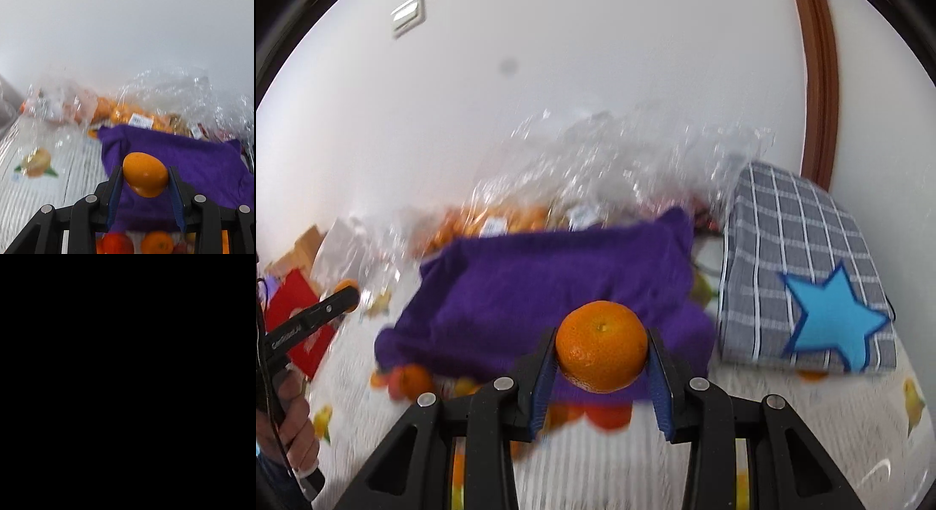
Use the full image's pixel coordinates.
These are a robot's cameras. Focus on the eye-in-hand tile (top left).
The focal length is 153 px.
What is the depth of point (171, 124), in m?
0.411
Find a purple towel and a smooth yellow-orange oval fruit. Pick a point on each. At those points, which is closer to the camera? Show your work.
Purple towel: pixel (201, 165), depth ≈ 34.4 cm
Smooth yellow-orange oval fruit: pixel (144, 174), depth ≈ 10.5 cm
Depths: 10.5 < 34.4
Closer: smooth yellow-orange oval fruit
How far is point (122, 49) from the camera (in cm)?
37.4
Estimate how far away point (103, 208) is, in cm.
7.0
